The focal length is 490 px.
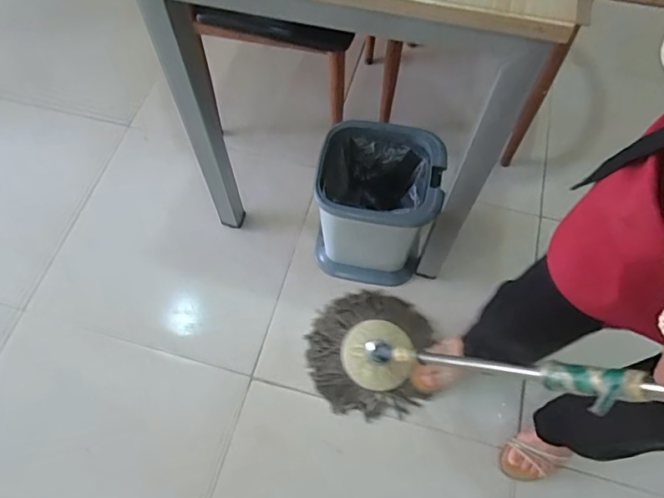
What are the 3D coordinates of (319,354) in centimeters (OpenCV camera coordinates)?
(-2.9, 24.1, 112.6)

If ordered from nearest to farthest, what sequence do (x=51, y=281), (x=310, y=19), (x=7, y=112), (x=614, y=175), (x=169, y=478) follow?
(x=614, y=175) < (x=310, y=19) < (x=169, y=478) < (x=51, y=281) < (x=7, y=112)

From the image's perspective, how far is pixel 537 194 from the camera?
1.341 metres

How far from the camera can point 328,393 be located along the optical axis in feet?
3.573

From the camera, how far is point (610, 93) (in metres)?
1.525

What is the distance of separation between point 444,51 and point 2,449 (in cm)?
142.7

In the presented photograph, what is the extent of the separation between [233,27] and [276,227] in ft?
1.622

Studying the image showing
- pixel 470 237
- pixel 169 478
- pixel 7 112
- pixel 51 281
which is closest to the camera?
pixel 169 478

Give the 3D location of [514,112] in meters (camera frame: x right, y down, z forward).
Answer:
(0.274, -0.206, 0.756)

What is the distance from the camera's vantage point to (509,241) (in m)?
1.326

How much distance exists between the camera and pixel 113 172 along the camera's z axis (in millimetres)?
1322

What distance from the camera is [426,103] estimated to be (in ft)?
4.606

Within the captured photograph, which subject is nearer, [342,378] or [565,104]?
[342,378]

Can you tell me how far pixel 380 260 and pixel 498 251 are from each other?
1.123 feet

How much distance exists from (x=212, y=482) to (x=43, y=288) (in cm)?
61.8

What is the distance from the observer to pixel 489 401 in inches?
42.44

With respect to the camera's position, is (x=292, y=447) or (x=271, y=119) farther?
(x=271, y=119)

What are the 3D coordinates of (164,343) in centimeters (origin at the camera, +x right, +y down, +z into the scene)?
(-39.3, 22.0, 114.6)

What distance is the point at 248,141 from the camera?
1.430 metres

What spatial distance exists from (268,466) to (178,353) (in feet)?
1.066

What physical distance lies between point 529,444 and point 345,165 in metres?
0.687

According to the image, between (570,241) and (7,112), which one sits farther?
(7,112)

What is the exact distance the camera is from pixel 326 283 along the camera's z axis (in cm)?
121.7
